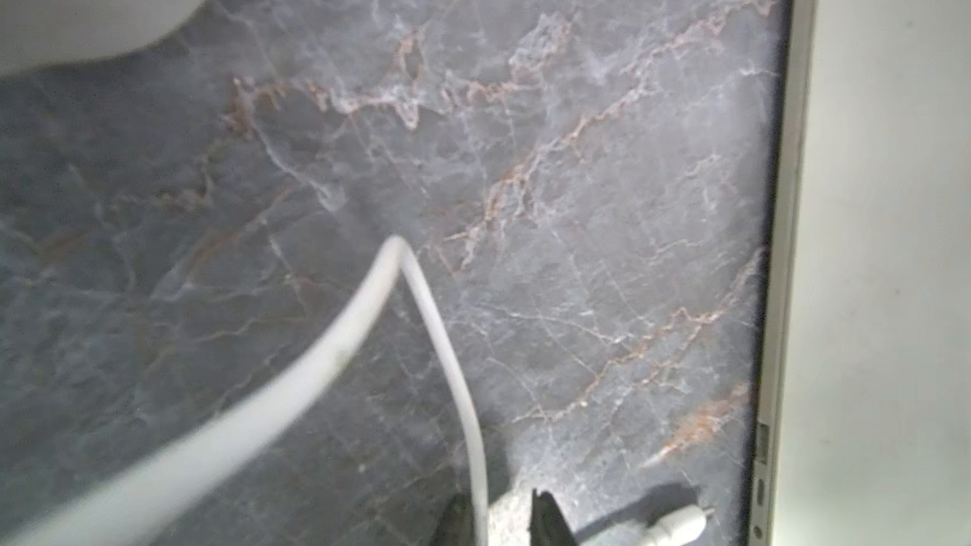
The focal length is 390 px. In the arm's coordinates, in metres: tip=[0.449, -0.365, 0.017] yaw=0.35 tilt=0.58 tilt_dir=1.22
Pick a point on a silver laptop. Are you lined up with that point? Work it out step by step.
Silver laptop: pixel (912, 435)
Where the gripper would land: (489, 495)
Offset right in the image ≈ 0.167 m
Offset up in the image ≈ -0.006 m (as if seen from straight overhead; perspective puts the point's pixel above the landing spot)
Image right, in the arm's axes = (cos(yaw), sin(yaw)) = (cos(0.35), sin(0.35)) = (0.939, 0.343)
Image up, in the arm's axes = (-sin(yaw), cos(yaw)) = (-0.343, 0.939)
Move = offset right * image right + offset up * image up = 0.167 * (0.939, 0.343) + (-0.006) * (-0.343, 0.939) = (0.159, 0.052) m
Target = tip + move = (0.449, -0.365) + (0.159, 0.052) = (0.608, -0.313) m
Length of the move = sqrt(0.159^2 + 0.052^2) = 0.167 m
Lined up (within 0.02 m)? 0.167 >= 0.02, so no
